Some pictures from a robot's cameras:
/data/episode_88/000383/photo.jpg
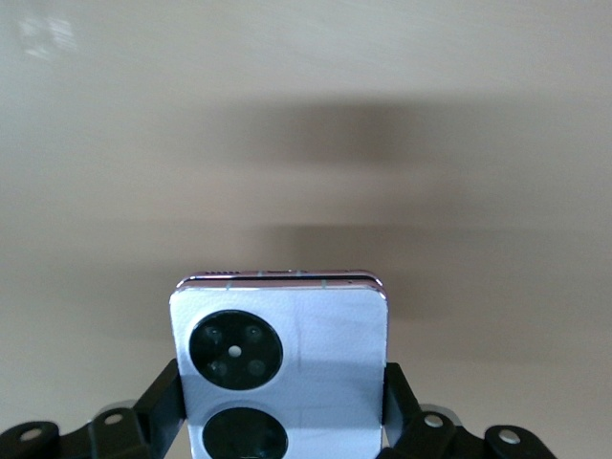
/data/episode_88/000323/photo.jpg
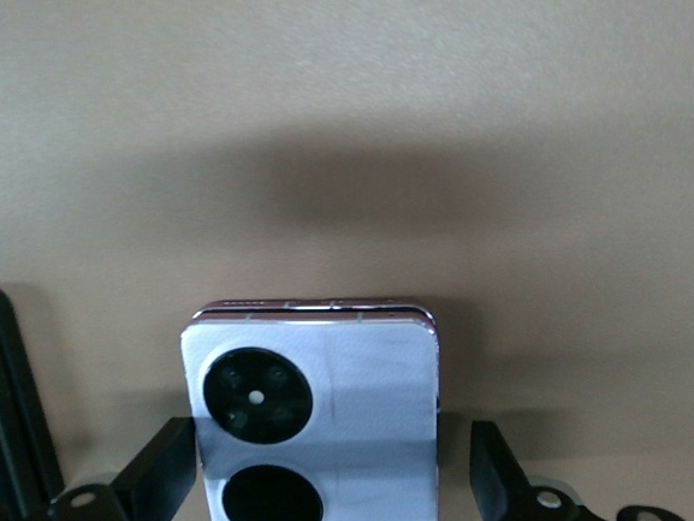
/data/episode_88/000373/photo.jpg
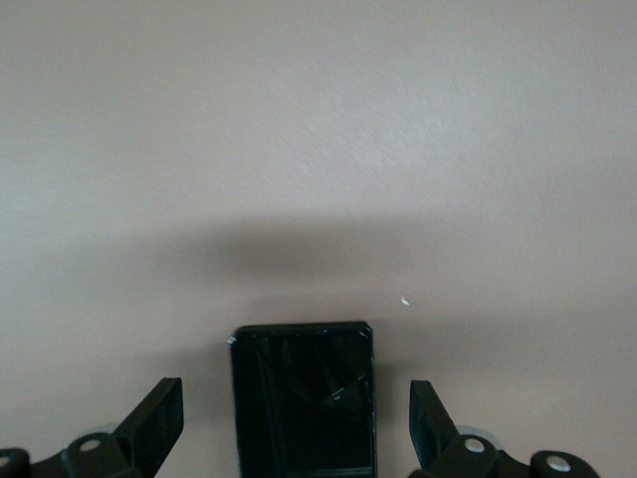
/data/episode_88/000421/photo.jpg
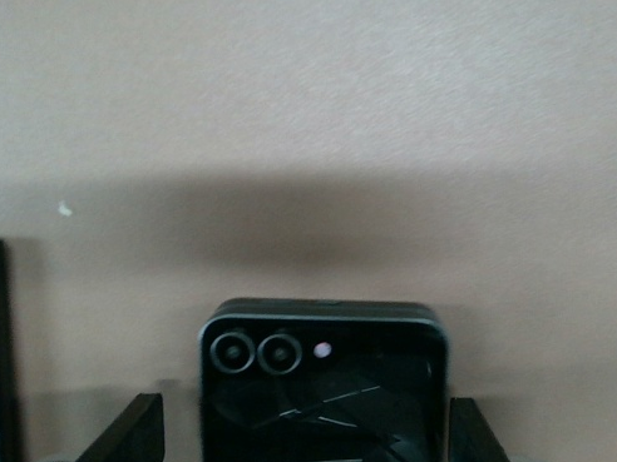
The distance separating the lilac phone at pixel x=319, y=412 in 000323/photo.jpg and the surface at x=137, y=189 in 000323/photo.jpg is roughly 0.083 meters.
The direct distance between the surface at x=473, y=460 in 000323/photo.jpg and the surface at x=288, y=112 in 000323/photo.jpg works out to 0.116 meters.
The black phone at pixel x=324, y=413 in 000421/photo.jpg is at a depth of 0.140 meters.
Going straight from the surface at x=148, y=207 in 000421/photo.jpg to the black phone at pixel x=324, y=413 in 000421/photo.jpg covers 0.080 meters.
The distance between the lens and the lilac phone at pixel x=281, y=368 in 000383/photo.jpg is 0.129 meters.
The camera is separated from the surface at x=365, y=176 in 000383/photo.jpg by 0.202 meters.
